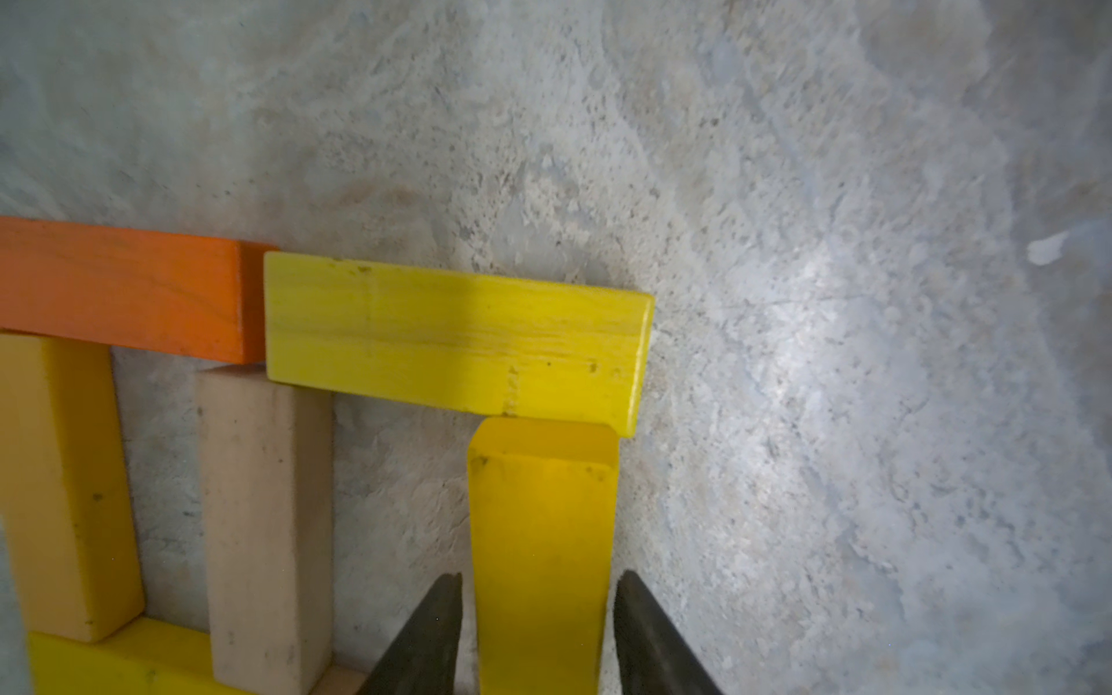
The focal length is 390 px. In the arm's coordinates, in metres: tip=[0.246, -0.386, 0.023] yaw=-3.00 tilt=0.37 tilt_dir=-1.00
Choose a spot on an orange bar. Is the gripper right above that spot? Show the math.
Orange bar: pixel (120, 294)
Where the gripper would land: (545, 559)
Error right in the image ≈ -0.102 m
Error up in the image ≈ 0.066 m
Image right, in the arm's axes = (cos(yaw), sin(yaw)) = (cos(-3.00), sin(-3.00)) = (-0.990, -0.141)
Image up, in the arm's axes = (-sin(yaw), cos(yaw)) = (0.141, -0.990)
Move = error right · image right + error up · image up = -0.102 · (-0.990, -0.141) + 0.066 · (0.141, -0.990) = (0.110, -0.051) m
Goal = tip + move = (0.246, -0.386) + (0.110, -0.051) = (0.356, -0.437) m
Length of the move = √(0.110² + (-0.051)²) = 0.121 m
Lined up (within 0.02 m)? 0.121 ≥ 0.02, so no
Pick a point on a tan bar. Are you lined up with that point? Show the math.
Tan bar: pixel (268, 523)
Where the gripper would land: (545, 559)
Error right in the image ≈ -0.069 m
Error up in the image ≈ 0.012 m
Image right, in the arm's axes = (cos(yaw), sin(yaw)) = (cos(-3.00), sin(-3.00)) = (-0.990, -0.141)
Image up, in the arm's axes = (-sin(yaw), cos(yaw)) = (0.141, -0.990)
Move = error right · image right + error up · image up = -0.069 · (-0.990, -0.141) + 0.012 · (0.141, -0.990) = (0.070, -0.002) m
Goal = tip + move = (0.246, -0.386) + (0.070, -0.002) = (0.316, -0.388) m
Length of the move = √(0.070² + (-0.002)²) = 0.070 m
Lined up (within 0.02 m)? 0.070 ≥ 0.02, so no
